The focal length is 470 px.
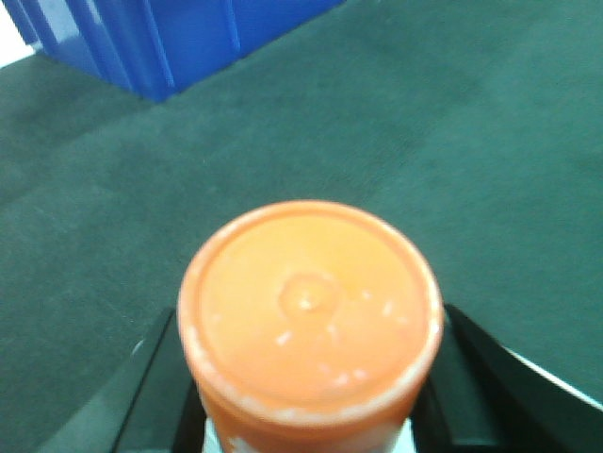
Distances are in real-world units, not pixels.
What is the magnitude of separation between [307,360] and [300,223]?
0.088ft

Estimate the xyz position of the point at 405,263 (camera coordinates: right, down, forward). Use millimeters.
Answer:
(20, 9, 85)

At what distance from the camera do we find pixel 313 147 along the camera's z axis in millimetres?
413

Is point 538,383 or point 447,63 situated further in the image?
point 447,63

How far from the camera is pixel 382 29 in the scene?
57.0 centimetres

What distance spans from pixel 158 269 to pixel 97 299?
0.043 m

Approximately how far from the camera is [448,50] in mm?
512

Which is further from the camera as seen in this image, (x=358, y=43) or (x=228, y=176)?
(x=358, y=43)

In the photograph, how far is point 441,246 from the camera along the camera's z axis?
0.311 meters

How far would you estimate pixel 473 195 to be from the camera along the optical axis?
34.4 centimetres

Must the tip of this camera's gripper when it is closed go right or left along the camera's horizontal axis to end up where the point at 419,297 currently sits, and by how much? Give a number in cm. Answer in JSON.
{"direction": "right", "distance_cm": 2.1}

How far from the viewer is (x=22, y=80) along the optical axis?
1.932ft

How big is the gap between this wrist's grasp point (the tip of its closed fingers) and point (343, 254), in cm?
4.1

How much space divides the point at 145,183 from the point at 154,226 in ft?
0.189

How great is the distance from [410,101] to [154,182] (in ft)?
0.819

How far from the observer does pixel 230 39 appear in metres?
0.532

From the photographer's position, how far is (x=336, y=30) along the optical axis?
583 millimetres

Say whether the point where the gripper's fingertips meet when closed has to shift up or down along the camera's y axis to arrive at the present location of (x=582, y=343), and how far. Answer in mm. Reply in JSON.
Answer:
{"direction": "down", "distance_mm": 40}

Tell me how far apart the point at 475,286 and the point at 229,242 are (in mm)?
233

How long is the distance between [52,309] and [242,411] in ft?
0.927

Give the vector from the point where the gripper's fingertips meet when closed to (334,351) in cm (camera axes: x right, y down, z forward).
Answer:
(0.6, -0.7, -4.4)

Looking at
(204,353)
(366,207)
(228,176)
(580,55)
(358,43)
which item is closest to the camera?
(204,353)

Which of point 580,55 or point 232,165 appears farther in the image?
point 580,55

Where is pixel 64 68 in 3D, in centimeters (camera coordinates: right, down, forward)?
(-29.8, -18.3, 59.9)

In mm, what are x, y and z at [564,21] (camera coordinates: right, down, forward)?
(302, -217, 530)

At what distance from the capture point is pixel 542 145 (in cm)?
37.6

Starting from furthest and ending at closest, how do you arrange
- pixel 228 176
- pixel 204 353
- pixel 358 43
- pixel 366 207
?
1. pixel 358 43
2. pixel 228 176
3. pixel 366 207
4. pixel 204 353
